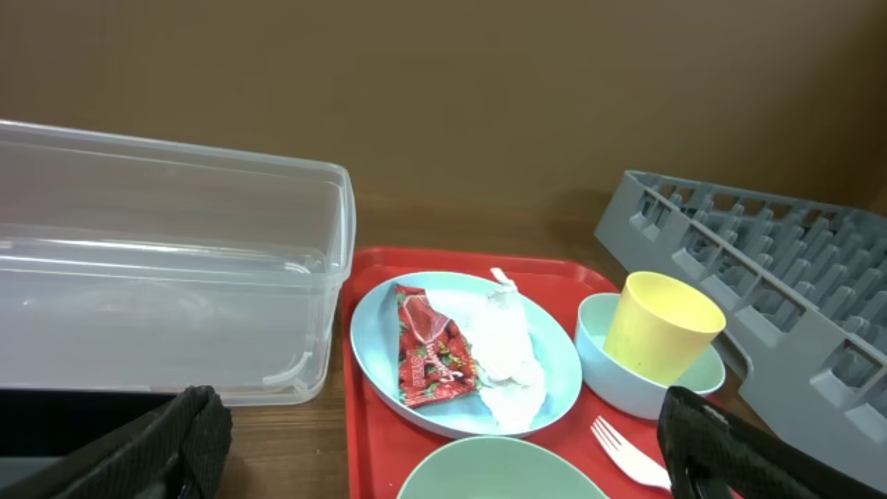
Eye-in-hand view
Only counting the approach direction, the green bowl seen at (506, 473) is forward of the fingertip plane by 4.0 in.
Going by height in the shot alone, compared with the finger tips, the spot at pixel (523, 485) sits lower.
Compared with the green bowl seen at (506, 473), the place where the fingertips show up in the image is higher.
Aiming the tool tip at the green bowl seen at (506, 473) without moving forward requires 1.4 in right and 6.0 in down.
